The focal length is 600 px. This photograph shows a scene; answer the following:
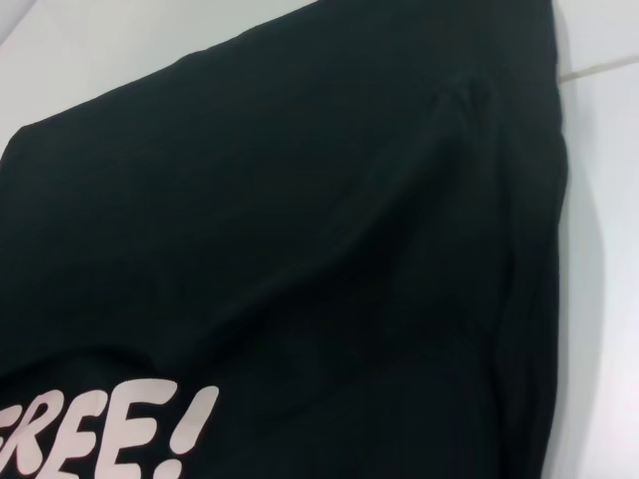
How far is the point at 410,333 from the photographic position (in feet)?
0.835

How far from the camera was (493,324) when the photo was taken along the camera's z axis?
239 millimetres

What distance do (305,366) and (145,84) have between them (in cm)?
38.9

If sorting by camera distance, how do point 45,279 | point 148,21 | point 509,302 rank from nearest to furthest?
point 509,302
point 45,279
point 148,21

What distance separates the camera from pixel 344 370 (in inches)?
10.24

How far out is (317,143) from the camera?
14.79 inches

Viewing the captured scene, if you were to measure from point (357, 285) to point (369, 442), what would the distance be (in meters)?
0.078

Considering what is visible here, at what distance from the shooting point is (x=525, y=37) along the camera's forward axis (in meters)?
0.343

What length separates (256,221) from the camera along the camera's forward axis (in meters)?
0.355

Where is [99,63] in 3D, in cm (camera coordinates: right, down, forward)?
(-24.3, -19.5, 67.9)

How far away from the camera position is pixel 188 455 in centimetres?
27.0

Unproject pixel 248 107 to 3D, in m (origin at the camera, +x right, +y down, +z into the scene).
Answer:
(-0.052, -0.097, 0.447)

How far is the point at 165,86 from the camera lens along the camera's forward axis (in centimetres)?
54.2

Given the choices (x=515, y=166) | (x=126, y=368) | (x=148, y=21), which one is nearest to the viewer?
(x=515, y=166)

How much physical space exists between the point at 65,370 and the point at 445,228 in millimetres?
232

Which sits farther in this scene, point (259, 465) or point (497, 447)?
point (259, 465)

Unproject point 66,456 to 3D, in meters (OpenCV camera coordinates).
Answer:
(-0.126, 0.109, 0.307)

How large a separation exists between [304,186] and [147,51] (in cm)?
36.1

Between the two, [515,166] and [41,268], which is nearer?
[515,166]

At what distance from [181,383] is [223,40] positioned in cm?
35.7

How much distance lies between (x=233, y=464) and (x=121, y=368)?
0.107 meters

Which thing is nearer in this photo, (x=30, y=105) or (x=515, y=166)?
(x=515, y=166)

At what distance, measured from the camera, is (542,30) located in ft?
1.114
